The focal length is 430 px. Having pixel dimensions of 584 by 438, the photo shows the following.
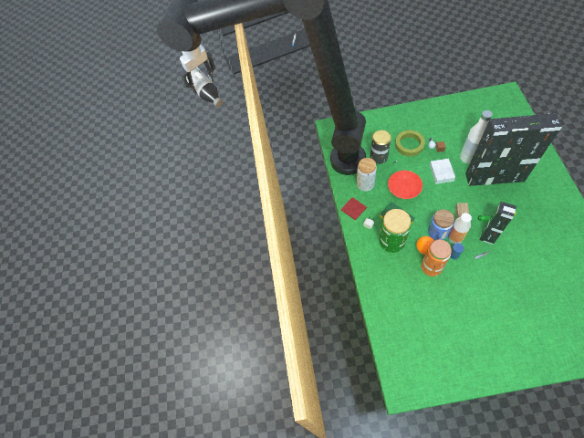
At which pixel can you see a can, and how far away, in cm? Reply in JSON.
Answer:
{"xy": [380, 146], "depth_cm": 150.9}

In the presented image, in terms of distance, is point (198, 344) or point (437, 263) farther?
point (198, 344)

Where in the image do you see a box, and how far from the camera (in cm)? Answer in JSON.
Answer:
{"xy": [497, 222], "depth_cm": 130.1}

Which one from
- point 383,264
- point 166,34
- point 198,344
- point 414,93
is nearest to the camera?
point 166,34

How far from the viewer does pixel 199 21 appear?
1.13 m

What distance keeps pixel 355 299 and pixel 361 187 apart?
667 mm

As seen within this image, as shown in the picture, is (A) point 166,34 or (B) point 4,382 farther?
(B) point 4,382

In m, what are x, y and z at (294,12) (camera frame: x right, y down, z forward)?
(0.006, -0.502, 1.054)

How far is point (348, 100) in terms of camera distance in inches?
52.03

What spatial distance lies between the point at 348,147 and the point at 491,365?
796 mm

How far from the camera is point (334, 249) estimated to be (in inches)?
83.58

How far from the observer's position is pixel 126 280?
7.065 feet

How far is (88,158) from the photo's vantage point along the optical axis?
255.2 cm

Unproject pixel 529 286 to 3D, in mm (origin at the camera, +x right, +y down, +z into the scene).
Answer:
(734, 210, 1338)

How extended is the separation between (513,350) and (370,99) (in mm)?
1705

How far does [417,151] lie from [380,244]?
40.2cm

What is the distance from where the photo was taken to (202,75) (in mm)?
1449

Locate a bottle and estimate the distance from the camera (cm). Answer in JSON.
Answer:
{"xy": [474, 137], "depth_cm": 144.9}

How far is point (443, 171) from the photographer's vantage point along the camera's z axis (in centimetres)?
153.3

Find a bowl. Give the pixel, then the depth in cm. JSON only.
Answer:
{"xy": [405, 184], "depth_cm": 154.9}

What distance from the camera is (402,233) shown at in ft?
4.32
